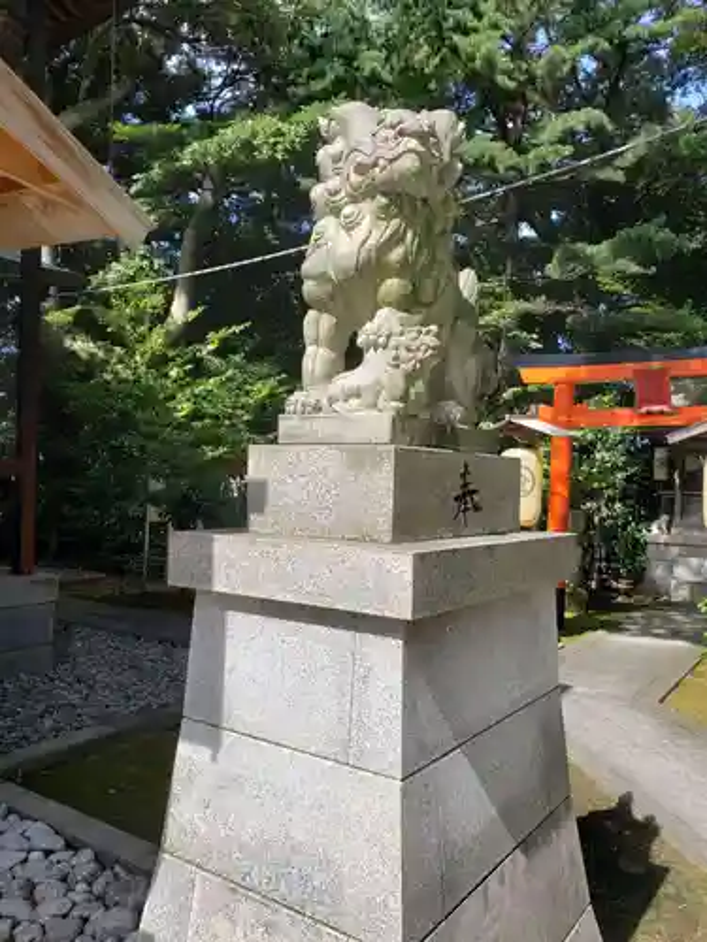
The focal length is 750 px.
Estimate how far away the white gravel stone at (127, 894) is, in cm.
316.8
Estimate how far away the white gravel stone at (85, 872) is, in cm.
328.4
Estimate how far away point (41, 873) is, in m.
3.281
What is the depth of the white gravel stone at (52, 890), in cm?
317.2
